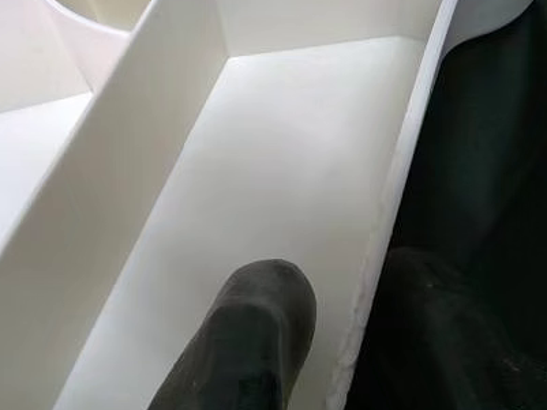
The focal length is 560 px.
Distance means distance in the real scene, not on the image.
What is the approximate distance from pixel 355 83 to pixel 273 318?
0.339 ft

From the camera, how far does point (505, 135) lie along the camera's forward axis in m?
0.12

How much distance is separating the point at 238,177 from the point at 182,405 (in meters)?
0.09

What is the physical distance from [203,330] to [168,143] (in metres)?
0.09

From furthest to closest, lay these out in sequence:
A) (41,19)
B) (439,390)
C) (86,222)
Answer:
1. (41,19)
2. (86,222)
3. (439,390)

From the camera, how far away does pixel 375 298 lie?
0.298 ft

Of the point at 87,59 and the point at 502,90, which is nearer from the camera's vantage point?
the point at 502,90

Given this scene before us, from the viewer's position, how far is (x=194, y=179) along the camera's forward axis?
152mm

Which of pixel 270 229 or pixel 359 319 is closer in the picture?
pixel 359 319

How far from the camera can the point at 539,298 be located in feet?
0.34

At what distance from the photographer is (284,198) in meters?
0.14

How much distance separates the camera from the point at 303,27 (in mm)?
169

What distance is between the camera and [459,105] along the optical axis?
13.0 cm

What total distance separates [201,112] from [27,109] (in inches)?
2.35

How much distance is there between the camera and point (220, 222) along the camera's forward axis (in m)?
0.14

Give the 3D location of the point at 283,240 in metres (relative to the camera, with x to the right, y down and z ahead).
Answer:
(0.002, 0.009, 0.134)

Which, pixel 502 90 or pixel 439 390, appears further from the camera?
pixel 502 90

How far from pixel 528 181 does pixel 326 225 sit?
0.04 metres

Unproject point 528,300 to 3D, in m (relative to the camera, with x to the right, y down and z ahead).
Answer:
(0.048, 0.018, 0.103)

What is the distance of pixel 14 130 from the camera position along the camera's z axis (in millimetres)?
178

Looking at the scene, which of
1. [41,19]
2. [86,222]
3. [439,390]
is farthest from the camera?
[41,19]

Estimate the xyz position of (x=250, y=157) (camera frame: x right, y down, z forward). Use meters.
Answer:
(-0.006, -0.013, 0.153)

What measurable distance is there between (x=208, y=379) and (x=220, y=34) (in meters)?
0.13
